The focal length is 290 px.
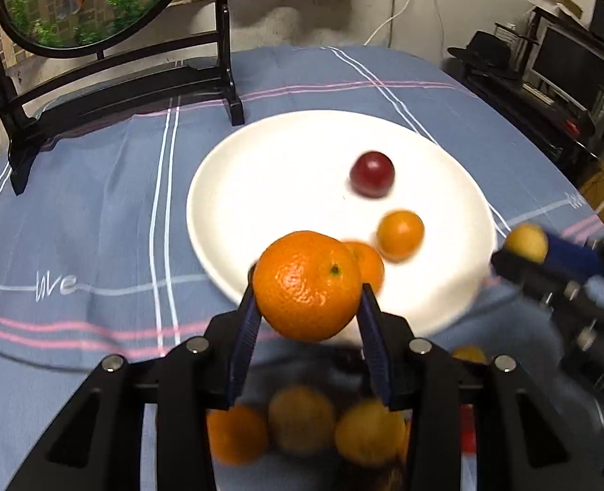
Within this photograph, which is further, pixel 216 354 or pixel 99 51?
pixel 99 51

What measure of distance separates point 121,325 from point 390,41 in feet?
3.989

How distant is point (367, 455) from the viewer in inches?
4.64

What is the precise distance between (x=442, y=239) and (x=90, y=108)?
45.7 cm

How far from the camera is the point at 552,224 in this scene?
0.240 metres

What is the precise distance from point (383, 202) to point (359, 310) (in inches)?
6.57

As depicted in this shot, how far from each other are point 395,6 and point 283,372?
121.1 centimetres

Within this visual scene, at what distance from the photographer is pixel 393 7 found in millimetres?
793

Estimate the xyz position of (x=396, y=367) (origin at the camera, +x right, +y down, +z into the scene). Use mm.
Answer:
(26, 35, 74)

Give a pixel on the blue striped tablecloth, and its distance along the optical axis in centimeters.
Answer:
(84, 208), 23.7 centimeters

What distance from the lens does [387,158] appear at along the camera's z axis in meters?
0.234

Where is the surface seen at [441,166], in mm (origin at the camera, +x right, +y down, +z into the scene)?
(142, -77, 265)

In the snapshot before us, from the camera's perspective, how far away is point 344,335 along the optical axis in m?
0.154

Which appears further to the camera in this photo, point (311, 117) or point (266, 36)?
point (266, 36)

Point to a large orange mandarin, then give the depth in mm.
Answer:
(307, 284), 100 mm

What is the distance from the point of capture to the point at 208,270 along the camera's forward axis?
0.563ft

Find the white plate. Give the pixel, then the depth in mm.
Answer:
(269, 169), 269 mm

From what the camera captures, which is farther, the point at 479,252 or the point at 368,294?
the point at 479,252

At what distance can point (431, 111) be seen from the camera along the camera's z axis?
0.354 m

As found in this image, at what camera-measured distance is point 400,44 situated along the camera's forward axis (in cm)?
92.1
